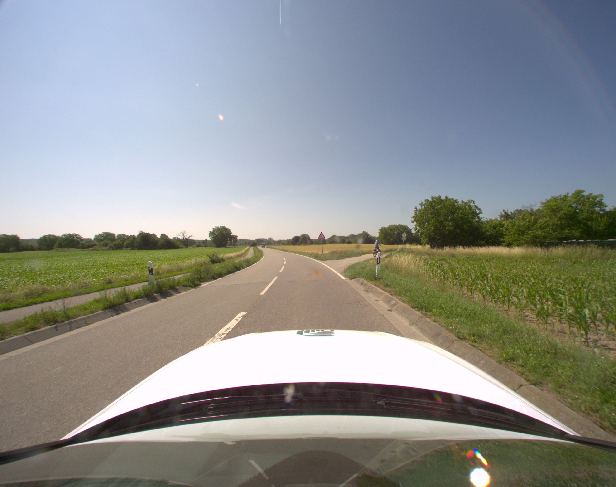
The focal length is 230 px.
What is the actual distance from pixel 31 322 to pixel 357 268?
36.6ft

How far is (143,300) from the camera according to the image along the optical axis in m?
7.03

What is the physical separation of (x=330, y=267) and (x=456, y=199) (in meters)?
39.6

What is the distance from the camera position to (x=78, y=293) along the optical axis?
8901 millimetres

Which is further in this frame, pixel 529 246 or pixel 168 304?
pixel 529 246

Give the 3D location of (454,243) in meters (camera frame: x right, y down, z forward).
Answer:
(25.49, 0.19, 41.39)

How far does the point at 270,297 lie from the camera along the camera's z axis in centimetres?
680

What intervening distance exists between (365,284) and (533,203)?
4726 cm

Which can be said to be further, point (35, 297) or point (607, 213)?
point (607, 213)

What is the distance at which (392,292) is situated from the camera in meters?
6.25

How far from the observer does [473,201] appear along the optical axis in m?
44.4

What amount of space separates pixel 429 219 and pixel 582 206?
21427 millimetres

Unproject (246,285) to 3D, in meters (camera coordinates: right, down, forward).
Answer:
(-2.59, 1.70, 9.08)

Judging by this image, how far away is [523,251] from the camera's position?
72.0 feet

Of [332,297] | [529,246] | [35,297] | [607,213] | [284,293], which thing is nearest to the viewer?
[332,297]

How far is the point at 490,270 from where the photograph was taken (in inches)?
498

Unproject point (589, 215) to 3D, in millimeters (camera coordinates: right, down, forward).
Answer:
(41978, -3963, 34898)

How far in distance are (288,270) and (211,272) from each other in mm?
4157

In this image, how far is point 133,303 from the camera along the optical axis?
6543mm

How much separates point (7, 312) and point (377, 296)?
33.8 feet

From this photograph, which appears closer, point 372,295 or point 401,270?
point 372,295

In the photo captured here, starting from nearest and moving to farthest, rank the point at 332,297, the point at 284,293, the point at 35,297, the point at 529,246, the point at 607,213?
1. the point at 332,297
2. the point at 284,293
3. the point at 35,297
4. the point at 529,246
5. the point at 607,213

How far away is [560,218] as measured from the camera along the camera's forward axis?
121 ft
